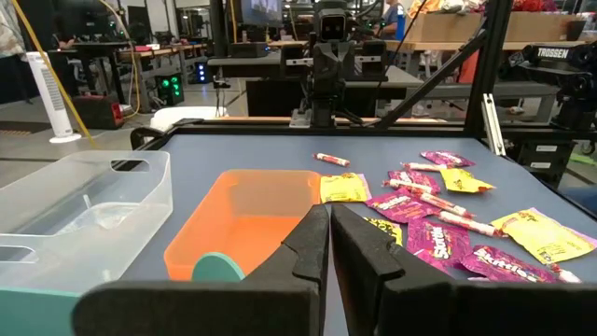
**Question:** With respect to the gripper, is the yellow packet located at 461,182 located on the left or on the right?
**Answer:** right

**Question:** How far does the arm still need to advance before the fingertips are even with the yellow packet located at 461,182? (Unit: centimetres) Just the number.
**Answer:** 34.0

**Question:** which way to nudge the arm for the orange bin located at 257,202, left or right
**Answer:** left

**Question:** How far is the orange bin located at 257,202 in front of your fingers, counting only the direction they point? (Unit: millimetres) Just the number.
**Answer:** 270

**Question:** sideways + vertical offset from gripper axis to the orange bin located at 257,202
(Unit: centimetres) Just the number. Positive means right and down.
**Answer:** -6.8, 12.2

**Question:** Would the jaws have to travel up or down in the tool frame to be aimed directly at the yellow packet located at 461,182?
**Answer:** down

